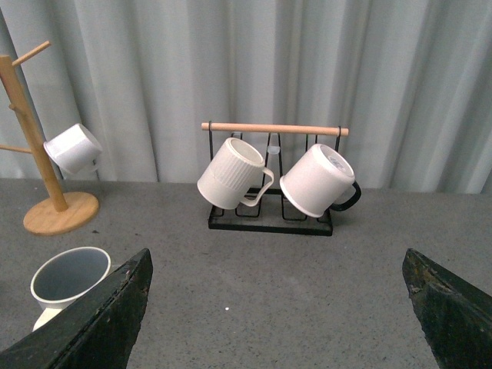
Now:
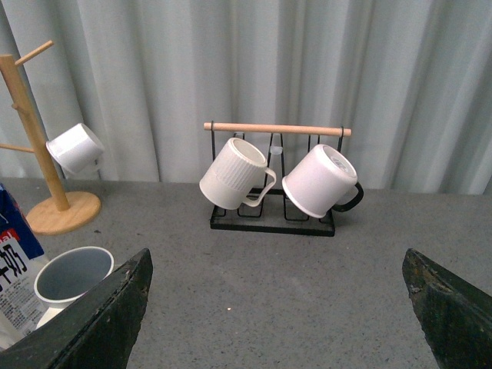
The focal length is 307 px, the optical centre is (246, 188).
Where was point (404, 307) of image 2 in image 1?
[402, 306]
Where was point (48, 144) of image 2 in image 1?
[45, 144]
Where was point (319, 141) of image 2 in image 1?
[316, 141]
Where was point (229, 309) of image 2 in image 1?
[227, 309]
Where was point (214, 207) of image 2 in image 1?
[212, 207]
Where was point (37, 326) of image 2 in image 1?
[35, 327]
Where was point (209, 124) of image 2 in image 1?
[207, 125]
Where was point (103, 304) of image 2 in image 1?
on the gripper
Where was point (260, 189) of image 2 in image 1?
[258, 189]
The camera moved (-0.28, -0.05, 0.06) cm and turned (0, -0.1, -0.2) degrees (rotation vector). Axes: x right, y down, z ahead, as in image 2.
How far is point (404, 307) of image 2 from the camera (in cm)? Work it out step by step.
Match in image 1: (402, 306)
Lens distortion: small
With the camera's turn undone = (402, 306) rotated by (0, 0.1, 0.2) degrees = (402, 307)
Parallax in x = 402 - 404 = -2 px, too small to triangulate
Estimated depth ≈ 41.1 cm
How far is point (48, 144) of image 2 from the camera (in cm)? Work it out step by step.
Match in image 1: (45, 144)
Lens distortion: small
With the camera's turn undone = (45, 144) rotated by (0, 0.1, 0.2) degrees = (46, 143)
Parallax in x = 46 - 48 = -2 px, too small to triangulate
Estimated depth ≈ 52.0 cm
